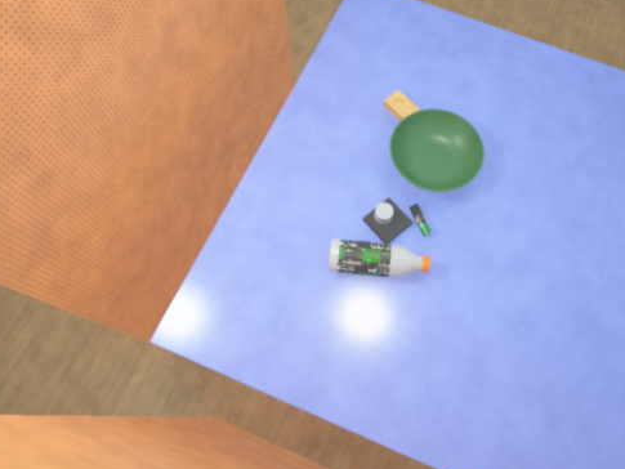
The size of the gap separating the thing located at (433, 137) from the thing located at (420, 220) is 0.030 m.
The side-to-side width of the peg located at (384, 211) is 0.034 m.
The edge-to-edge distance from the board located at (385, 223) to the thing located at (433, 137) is 0.048 m.
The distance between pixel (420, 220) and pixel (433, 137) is 0.197 m.
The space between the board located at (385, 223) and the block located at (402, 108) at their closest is 0.176 m.
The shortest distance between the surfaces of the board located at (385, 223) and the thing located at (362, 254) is 0.013 m.
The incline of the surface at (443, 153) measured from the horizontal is 1°.
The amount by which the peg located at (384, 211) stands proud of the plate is 0.024 m.
